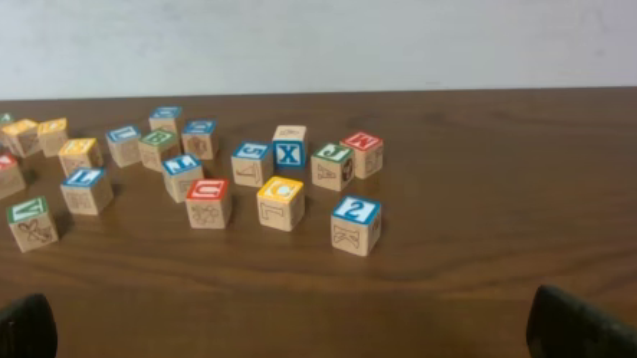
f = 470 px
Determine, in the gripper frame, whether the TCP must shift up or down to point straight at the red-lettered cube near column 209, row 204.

down

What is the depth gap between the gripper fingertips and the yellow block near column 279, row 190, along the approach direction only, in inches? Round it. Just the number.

10

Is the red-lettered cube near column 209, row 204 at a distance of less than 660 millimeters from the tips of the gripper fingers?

Yes.

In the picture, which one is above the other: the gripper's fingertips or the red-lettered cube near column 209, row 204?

The red-lettered cube near column 209, row 204.

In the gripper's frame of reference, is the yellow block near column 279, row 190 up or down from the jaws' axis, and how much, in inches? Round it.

down: 4

